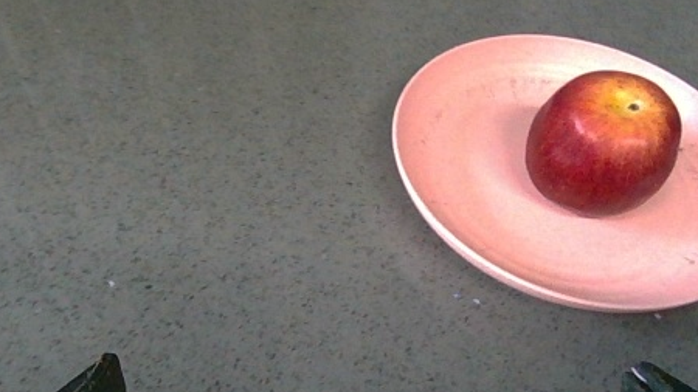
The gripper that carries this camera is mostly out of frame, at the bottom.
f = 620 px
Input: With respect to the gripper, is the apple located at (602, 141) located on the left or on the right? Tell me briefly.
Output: The answer is right.
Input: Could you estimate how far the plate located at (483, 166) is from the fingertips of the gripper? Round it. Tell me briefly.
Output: Around 0.31 m to the plate located at (483, 166).
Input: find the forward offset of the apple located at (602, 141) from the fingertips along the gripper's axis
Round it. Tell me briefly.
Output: 0.23 m in the pointing direction.
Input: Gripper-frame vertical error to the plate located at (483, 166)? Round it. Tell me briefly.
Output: The gripper should go 0.08 m down.
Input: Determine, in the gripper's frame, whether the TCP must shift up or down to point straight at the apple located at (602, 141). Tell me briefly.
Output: The gripper should go down.
